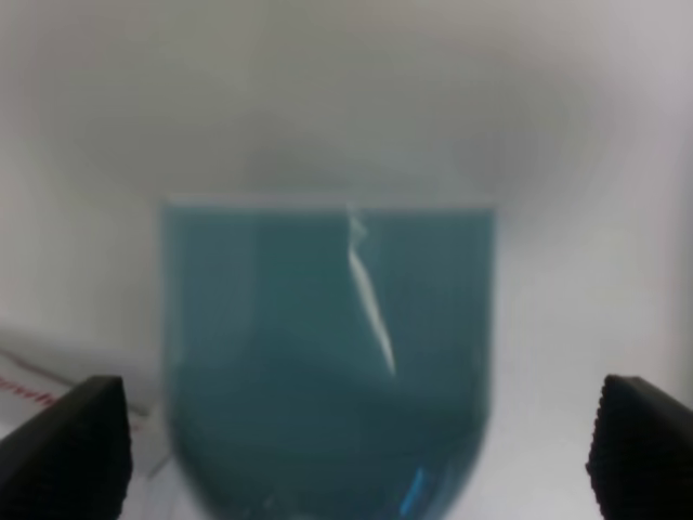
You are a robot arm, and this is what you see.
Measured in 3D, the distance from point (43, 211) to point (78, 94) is thirty-three millimetres.
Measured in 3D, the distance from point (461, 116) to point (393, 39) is twenty-six millimetres.
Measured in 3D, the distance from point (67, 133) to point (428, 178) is ninety-eight millimetres.
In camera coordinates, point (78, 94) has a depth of one hundred seventy-six millimetres.
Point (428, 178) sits one hundred sixty-six millimetres from the camera.
